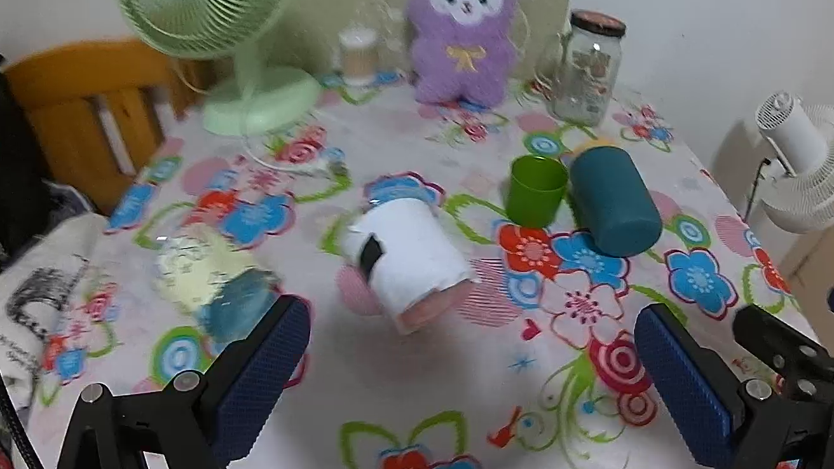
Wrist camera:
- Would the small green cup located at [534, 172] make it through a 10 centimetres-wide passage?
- Yes
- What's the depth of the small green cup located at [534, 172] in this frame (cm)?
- 36.0 centimetres
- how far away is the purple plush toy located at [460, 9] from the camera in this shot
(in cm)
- 44.6 centimetres
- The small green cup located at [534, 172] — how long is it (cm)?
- 6.6 centimetres
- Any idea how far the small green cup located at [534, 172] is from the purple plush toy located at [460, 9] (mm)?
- 234 millimetres
